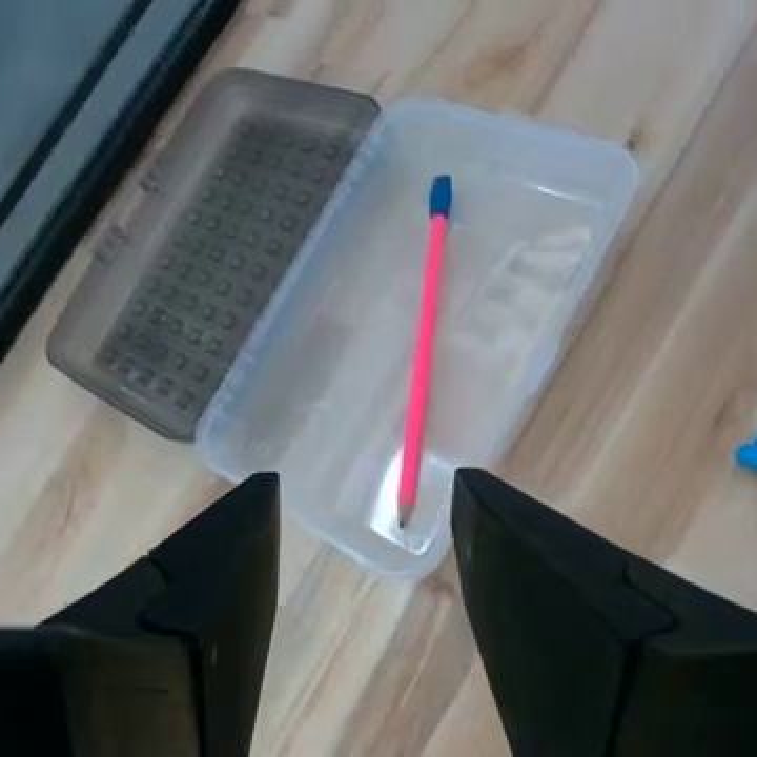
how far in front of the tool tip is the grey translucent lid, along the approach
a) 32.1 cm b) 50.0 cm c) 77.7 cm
a
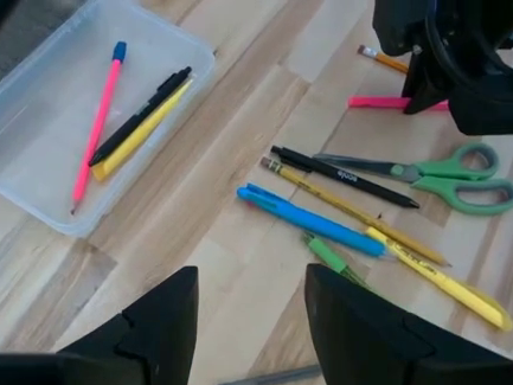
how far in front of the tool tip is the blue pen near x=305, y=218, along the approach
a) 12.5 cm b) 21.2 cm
b
